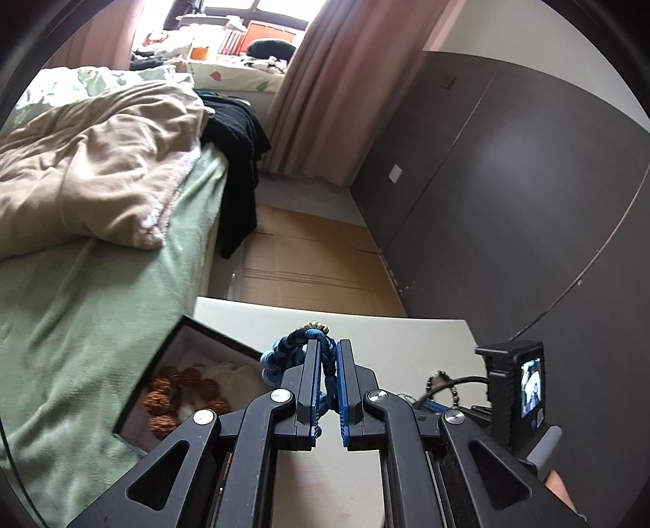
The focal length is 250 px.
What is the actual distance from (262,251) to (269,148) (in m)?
0.491

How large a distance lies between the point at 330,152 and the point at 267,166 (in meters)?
0.398

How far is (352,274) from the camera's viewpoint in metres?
1.099

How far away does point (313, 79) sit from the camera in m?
1.014

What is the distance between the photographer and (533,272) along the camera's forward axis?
1.788 ft

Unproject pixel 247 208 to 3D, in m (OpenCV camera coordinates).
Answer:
(-0.295, -0.277, 0.867)

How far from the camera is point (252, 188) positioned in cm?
84.4

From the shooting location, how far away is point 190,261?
303 millimetres

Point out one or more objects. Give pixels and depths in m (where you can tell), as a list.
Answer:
- brown bead bracelet [183,390]
- open black box [209,333]: 0.181 m
- dark wardrobe wall [508,203]: 0.630 m
- cardboard-covered floor [305,260]: 1.048 m
- blue braided bracelet [284,349]

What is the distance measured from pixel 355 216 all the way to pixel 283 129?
675 millimetres

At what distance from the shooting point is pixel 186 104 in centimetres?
43.2

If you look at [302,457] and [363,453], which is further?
[363,453]

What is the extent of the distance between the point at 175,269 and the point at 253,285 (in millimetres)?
596

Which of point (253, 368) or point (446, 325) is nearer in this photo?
point (253, 368)

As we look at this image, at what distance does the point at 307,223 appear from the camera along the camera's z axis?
1.240 meters

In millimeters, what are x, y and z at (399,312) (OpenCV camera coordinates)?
(311, 127, 1051)

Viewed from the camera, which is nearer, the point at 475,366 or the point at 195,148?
the point at 475,366

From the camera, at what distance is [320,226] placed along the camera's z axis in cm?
126.8
